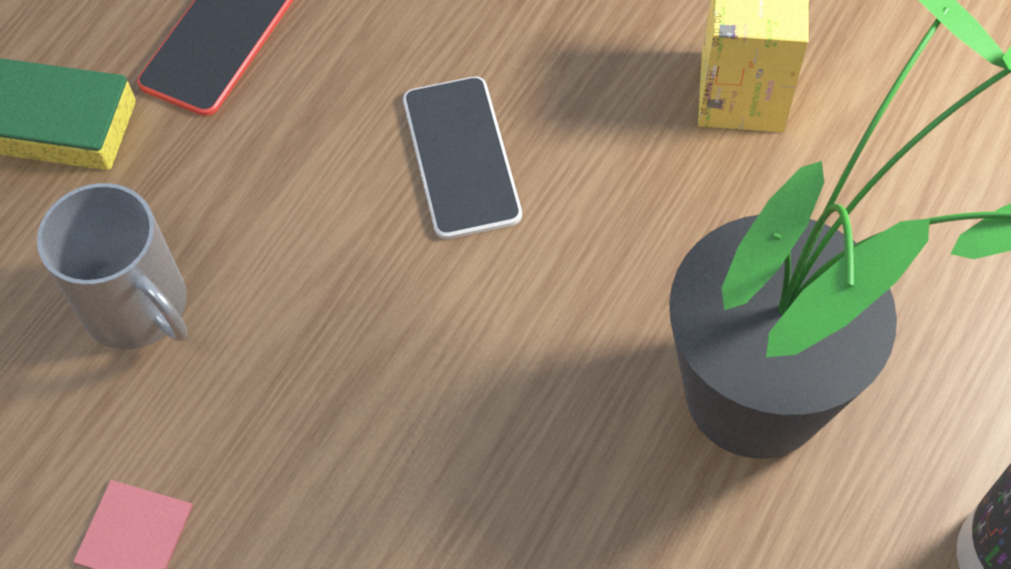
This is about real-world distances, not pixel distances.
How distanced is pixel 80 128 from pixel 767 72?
0.540 meters

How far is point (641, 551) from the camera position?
0.998m

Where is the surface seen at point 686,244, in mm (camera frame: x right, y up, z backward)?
(141, 31, -1113)

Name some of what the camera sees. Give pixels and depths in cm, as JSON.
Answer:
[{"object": "tile", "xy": [133, 529], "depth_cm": 101.0}, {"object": "mug", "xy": [103, 248], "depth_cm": 109.3}]

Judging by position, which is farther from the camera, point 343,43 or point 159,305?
point 343,43

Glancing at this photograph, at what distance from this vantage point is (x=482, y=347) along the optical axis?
107.5 centimetres

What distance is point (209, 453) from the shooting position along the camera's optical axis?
1040 millimetres

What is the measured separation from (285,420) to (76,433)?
0.503 feet

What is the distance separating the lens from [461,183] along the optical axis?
1134mm

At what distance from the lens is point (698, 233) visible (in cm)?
111.7

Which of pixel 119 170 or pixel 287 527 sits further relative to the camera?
pixel 119 170

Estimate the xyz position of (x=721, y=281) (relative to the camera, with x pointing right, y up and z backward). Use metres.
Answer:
(0.143, 0.002, -0.946)

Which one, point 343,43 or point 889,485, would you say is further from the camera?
point 343,43

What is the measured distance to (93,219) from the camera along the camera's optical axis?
105.8cm

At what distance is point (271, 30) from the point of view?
3.994 feet

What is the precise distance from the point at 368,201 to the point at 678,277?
30.0 centimetres

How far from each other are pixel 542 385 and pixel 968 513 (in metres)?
0.314

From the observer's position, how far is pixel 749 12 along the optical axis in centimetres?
106.7
